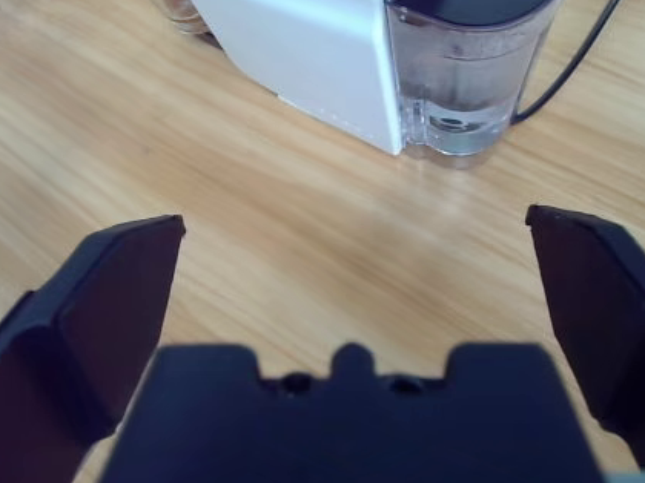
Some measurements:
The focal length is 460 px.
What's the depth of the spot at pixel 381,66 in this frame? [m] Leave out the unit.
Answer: 0.259
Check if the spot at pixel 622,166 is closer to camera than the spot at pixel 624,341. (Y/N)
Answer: N
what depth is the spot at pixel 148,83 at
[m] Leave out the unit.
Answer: 0.448
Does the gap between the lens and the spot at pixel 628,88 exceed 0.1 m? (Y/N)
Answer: Y
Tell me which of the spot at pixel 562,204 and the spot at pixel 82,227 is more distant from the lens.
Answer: spot at pixel 82,227
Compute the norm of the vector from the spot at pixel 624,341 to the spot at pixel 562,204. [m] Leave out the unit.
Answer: 0.288
